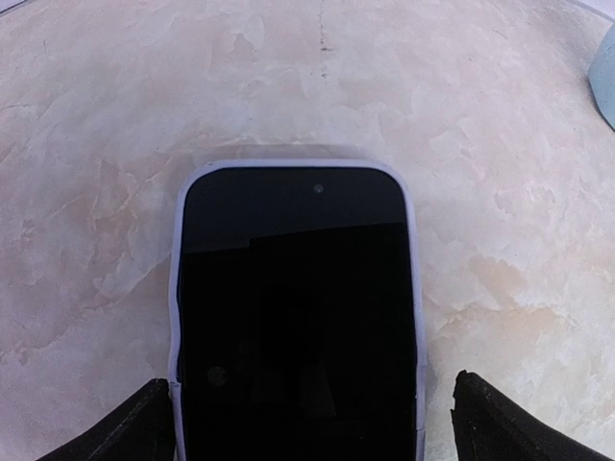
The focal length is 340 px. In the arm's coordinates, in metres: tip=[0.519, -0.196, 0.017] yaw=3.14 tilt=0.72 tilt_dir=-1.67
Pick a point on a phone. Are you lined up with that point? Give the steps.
Phone: at (298, 360)
Spot straight below the gripper: (312, 398)
Error right in the image: about -0.004 m
Error up in the image: about 0.012 m
Image right, in the arm's axes = (cos(yaw), sin(yaw)) = (cos(3.14), sin(3.14)) = (-1.000, 0.002)
Image up, in the arm's axes = (-sin(yaw), cos(yaw)) = (-0.002, -1.000)
Move = error right * image right + error up * image up = -0.004 * (-1.000, 0.002) + 0.012 * (-0.002, -1.000) = (0.004, -0.012) m
New position = tip + move = (0.519, -0.196) + (0.004, -0.012) = (0.523, -0.208) m
Distance to move = sqrt(0.004^2 + (-0.012)^2) = 0.013 m
Lined up (within 0.02 m)? 0.013 < 0.02, so yes
